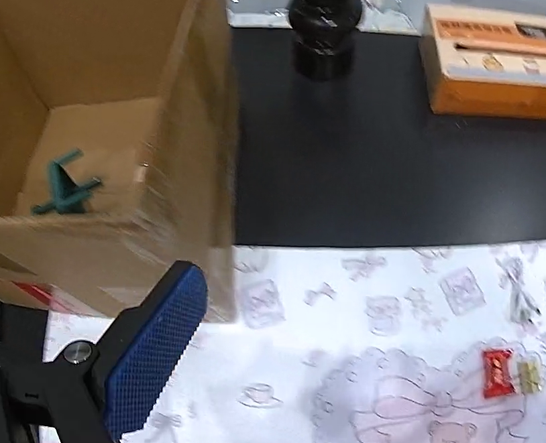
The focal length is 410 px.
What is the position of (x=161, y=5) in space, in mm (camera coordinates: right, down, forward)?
(-120, -201, 355)

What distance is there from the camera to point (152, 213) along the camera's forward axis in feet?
0.64

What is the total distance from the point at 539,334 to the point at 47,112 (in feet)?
2.08

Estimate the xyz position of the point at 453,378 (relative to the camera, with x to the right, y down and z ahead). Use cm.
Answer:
(15.0, 14.8, 32.8)

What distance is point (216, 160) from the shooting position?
0.32 m

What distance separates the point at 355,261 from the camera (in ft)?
1.27

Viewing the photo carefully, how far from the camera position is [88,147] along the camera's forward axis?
45.9cm

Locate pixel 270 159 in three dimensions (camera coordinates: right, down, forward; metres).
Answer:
(-0.003, -0.067, 0.445)

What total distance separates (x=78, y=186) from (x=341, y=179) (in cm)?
29.3

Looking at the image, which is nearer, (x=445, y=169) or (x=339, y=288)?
(x=339, y=288)

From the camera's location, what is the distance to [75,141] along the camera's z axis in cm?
46.6

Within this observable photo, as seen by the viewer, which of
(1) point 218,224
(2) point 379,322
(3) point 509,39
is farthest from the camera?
(3) point 509,39

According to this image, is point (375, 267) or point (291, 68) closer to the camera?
point (375, 267)

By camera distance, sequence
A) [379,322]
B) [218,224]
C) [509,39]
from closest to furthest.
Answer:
[218,224], [379,322], [509,39]

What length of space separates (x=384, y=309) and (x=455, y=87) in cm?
25.4

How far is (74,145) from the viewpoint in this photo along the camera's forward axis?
463mm

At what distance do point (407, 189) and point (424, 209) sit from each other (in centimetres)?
2.9

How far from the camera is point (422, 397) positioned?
325 mm

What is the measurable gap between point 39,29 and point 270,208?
331 millimetres

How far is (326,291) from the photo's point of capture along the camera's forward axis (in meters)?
0.38

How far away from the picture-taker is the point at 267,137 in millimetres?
458

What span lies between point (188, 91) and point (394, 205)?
24.9 centimetres

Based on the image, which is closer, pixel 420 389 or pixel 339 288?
pixel 420 389
